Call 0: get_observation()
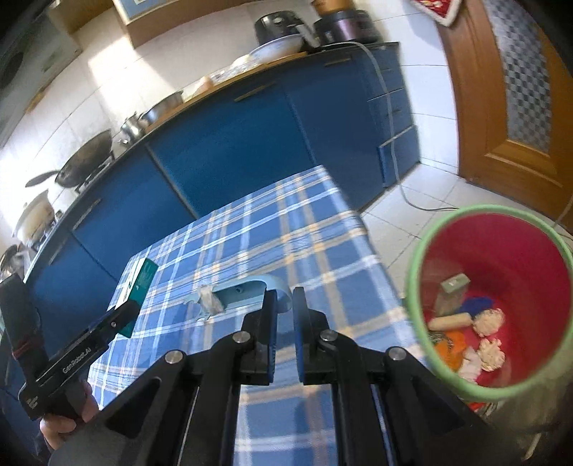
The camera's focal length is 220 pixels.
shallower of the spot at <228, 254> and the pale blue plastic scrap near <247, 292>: The pale blue plastic scrap near <247, 292>.
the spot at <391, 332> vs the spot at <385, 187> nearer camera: The spot at <391, 332>.
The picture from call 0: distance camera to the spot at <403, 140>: 100 cm.
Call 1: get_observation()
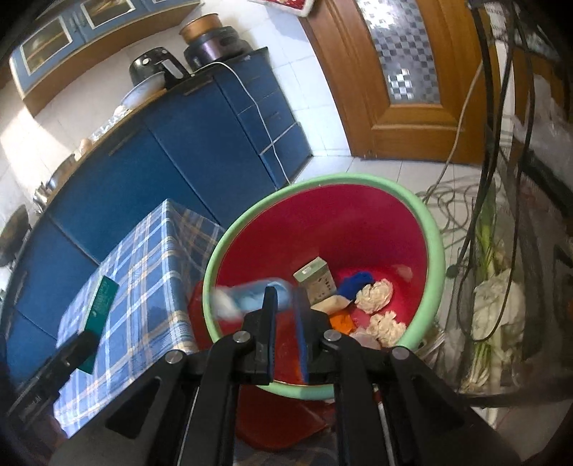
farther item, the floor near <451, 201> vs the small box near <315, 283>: The floor.
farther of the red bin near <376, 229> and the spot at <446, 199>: The spot at <446, 199>.
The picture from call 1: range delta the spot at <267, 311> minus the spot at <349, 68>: -65 cm.
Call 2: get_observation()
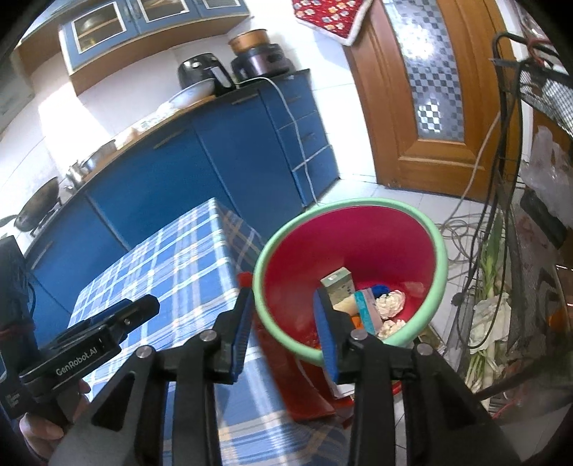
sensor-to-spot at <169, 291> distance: 30 cm.
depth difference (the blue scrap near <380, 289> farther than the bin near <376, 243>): 6 cm.
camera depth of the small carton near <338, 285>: 42 cm.
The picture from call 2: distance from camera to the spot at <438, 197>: 99 cm.
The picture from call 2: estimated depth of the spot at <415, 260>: 30 cm.
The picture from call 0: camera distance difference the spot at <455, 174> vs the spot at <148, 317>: 67 cm.
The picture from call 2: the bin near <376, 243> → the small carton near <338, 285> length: 11 cm.
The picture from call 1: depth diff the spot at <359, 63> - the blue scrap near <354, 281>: 32 cm.
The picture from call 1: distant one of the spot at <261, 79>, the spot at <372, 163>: The spot at <372, 163>.
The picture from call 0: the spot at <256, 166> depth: 70 cm.
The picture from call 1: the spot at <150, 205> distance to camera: 69 cm.
